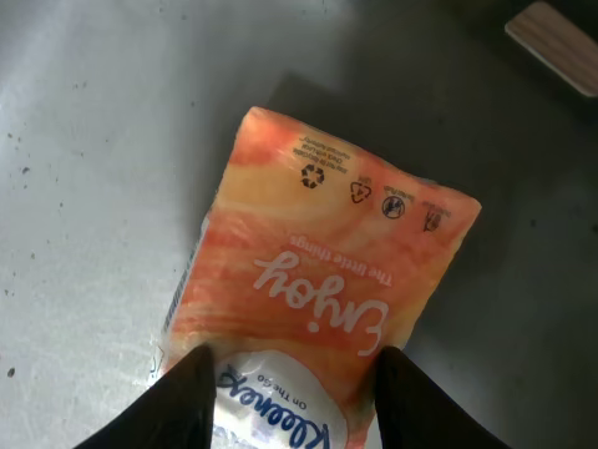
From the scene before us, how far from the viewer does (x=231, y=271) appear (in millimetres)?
82

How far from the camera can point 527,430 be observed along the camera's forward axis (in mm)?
116

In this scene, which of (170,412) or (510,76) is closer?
(170,412)

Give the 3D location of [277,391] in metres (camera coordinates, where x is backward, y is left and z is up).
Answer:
(-0.083, 0.005, -0.034)

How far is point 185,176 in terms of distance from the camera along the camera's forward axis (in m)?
0.108

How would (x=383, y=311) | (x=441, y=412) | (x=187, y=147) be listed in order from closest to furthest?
(x=441, y=412) → (x=383, y=311) → (x=187, y=147)

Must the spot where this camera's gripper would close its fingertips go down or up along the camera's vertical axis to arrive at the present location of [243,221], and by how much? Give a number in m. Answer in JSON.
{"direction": "up", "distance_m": 0.035}

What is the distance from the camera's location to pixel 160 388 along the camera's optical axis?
0.231 feet

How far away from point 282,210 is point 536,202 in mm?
72

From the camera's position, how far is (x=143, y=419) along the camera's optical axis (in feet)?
0.199

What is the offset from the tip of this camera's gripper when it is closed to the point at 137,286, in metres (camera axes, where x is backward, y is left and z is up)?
(-0.017, 0.043, 0.017)

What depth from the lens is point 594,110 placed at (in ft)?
0.304

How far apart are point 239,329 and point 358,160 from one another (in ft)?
0.138

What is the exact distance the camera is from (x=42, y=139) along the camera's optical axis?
4.17 inches

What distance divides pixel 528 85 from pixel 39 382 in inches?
6.16

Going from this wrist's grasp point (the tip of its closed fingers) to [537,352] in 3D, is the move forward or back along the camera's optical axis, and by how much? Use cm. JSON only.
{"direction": "forward", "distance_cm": 1.8}

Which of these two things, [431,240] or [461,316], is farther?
[461,316]

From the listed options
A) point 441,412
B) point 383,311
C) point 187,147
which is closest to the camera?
point 441,412

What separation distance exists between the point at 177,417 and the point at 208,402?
0.019m

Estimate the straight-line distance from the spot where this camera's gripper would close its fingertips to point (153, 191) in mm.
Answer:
58

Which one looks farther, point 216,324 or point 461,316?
point 461,316

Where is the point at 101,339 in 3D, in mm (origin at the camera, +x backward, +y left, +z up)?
(-114, 57, -33)

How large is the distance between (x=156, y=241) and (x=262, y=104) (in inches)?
1.84

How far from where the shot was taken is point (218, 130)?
0.106m

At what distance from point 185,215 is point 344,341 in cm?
5.4

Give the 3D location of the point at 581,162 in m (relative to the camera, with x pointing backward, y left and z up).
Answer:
(-0.104, -0.072, 0.016)

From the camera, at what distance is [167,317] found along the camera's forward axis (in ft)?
0.372
